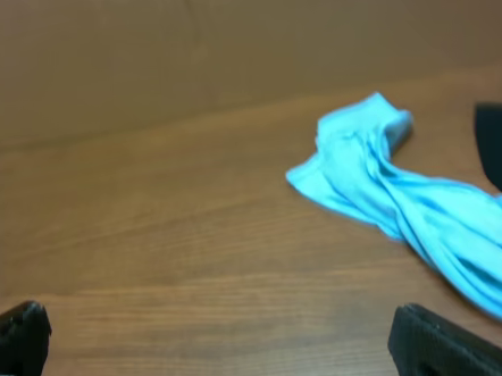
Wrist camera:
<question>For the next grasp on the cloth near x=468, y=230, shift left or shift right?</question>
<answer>right</answer>
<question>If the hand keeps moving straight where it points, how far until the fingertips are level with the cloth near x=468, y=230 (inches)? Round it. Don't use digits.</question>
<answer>nine inches</answer>
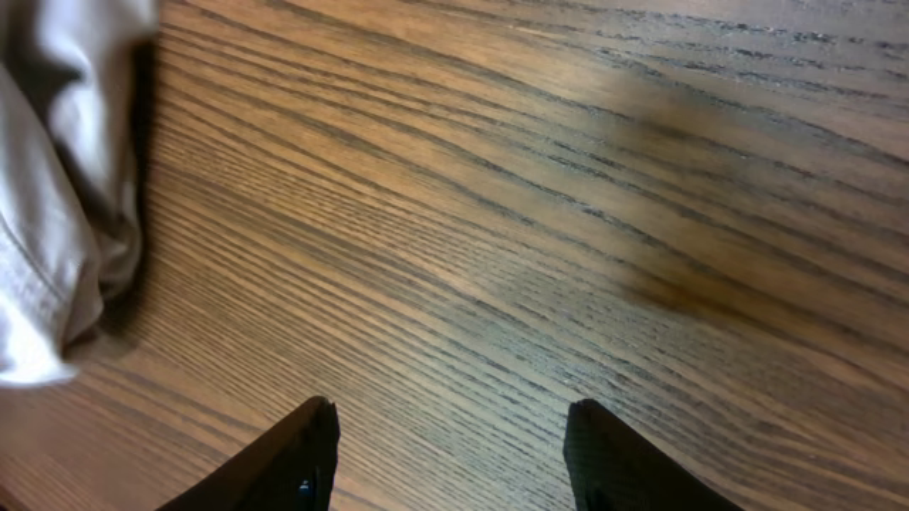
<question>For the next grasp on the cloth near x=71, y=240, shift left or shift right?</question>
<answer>left</answer>
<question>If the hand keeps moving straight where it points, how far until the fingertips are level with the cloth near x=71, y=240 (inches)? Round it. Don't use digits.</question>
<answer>three inches</answer>
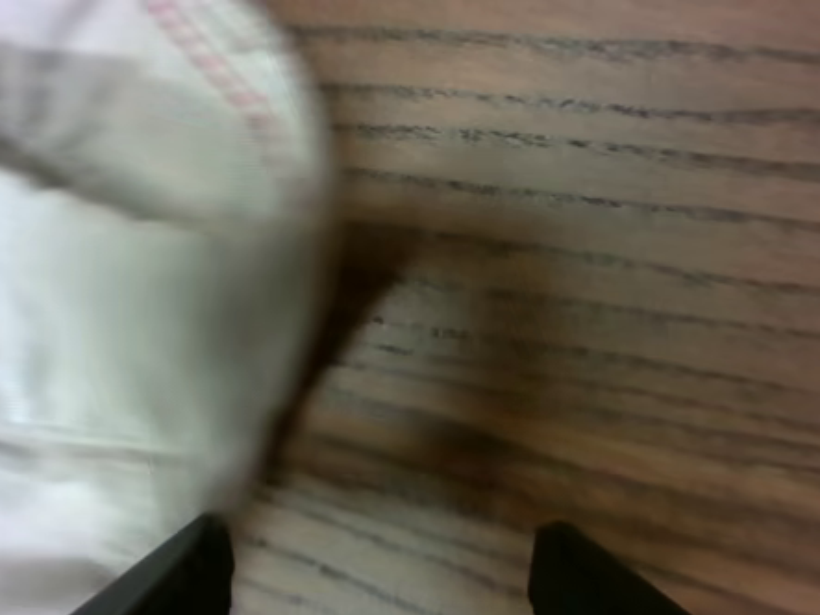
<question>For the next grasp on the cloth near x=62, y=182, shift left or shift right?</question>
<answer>left</answer>
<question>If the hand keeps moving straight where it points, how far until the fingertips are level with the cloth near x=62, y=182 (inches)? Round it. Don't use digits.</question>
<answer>two inches</answer>
